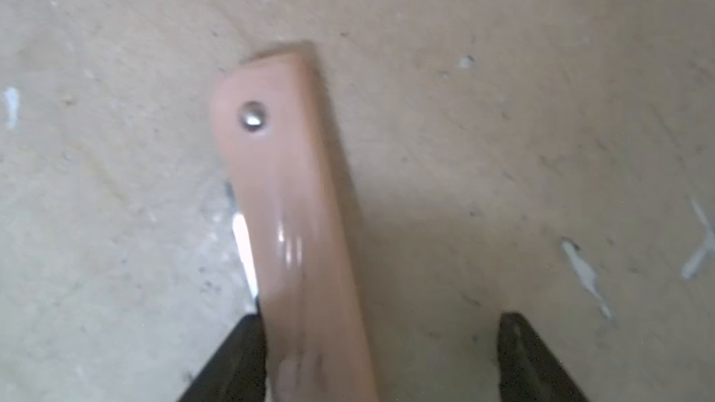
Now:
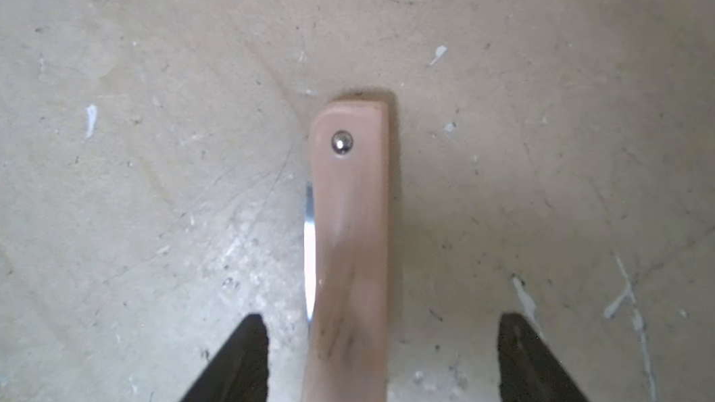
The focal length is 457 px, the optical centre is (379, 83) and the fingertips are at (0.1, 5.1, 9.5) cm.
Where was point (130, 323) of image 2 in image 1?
[92, 351]
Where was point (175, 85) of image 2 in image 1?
[111, 50]
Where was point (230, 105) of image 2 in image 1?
[184, 68]
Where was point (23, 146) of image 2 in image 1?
out of view
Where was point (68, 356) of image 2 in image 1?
[21, 398]
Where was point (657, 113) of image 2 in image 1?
out of view
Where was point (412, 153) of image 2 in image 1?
[421, 101]
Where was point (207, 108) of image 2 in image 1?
[154, 75]
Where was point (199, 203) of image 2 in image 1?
[158, 195]
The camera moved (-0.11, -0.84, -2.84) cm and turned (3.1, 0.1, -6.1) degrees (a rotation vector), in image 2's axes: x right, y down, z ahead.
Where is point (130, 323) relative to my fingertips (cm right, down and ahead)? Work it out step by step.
Match in image 1: (92, 351)
Lens distortion: small
Without the rotation = (92, 351) rotated by (-3.1, -0.1, 6.1) degrees = (52, 352)
Shift in x = 52 - 130 = -78 px
Pixels from centre = 52 - 379 = -327 px
Depth = (focal length · move right - pixels from centre · move ahead) / shift = (457 · (-0.11) - (-327) · (-2.84)) / (-78) = (-50.27 - 928.68) / (-78) = -978.95 / (-78) = 12.6 cm
Right of the camera ≈ -6.9 cm
Down from the camera ≈ 6.2 cm
From the fingertips = (right, down, depth) - fingertips = (-6.9, 6.2, 12.6) - (0.1, 5.1, 9.5) = (-7.0, 1.1, 3.1) cm
Would closing now pinch that exact spot? no
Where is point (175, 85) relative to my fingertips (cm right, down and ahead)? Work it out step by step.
Match in image 1: (111, 50)
Lens distortion: small
Without the rotation = (111, 50) rotated by (-3.1, -0.1, 6.1) degrees = (115, 46)
Shift in x = 115 - 175 = -60 px
Pixels from centre = 115 - 379 = -264 px
Depth = (focal length · move right - pixels from centre · move ahead) / shift = (457 · (-0.11) - (-264) · (-2.84)) / (-60) = (-50.27 - 749.76) / (-60) = -800.03 / (-60) = 13.3 cm
Right of the camera = (x - centre x) · depth / focal length = (175 - 379) · 13.3 / 457 = -5.9 cm
Down from the camera = (y - centre y) · depth / focal length = (85 - 83) · 13.3 / 457 = 0.1 cm
From the fingertips = (right, down, depth) - fingertips = (-5.9, 0.1, 13.3) - (0.1, 5.1, 9.5) = (-6.0, -5.0, 3.8) cm
Would closing now pinch that exact spot? no
